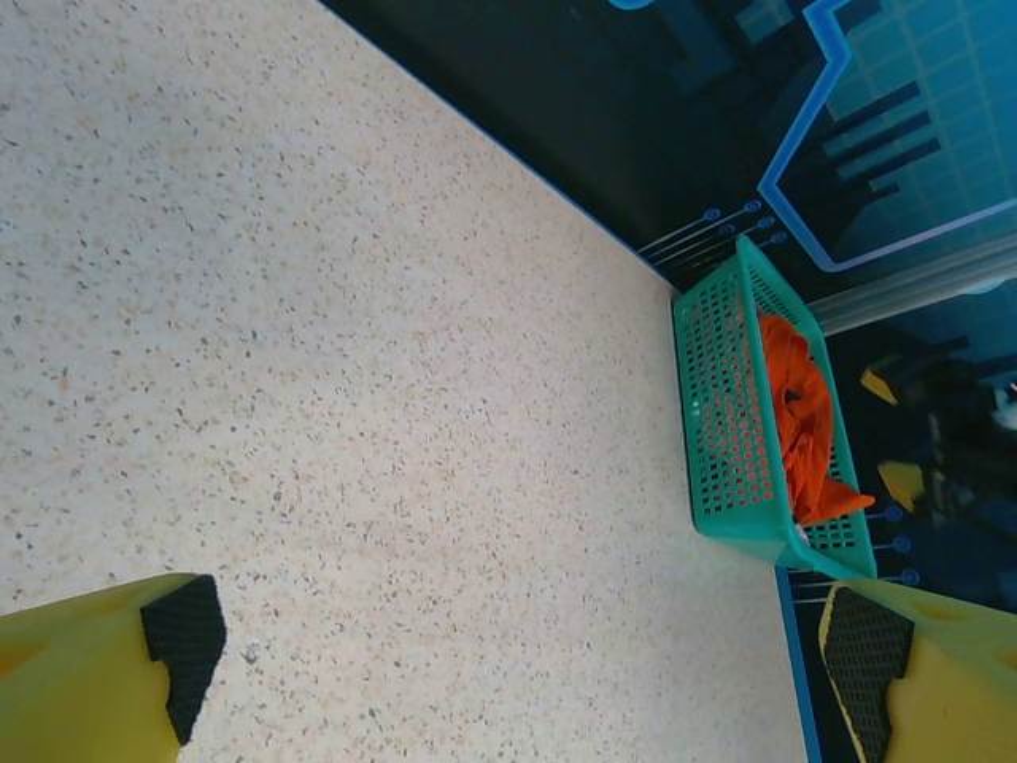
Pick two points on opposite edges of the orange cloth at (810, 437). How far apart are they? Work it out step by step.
Actual size ~ 23.7 cm
Edge pixels: (769, 315), (837, 517)
Apparent size = sqrt((837 - 769)**2 + (517 - 315)**2) = 213 px
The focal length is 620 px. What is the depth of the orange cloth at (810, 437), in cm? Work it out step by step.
Depth = focal length * actual size / apparent size = 620 * 23.7 / 213 = 69.0 cm
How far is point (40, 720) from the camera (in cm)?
6.1
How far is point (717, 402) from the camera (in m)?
0.633
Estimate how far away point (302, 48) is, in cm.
40.5
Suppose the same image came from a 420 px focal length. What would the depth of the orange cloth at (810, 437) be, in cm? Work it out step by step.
Depth = focal length * actual size / apparent size = 420 * 23.7 / 213 = 46.7 cm
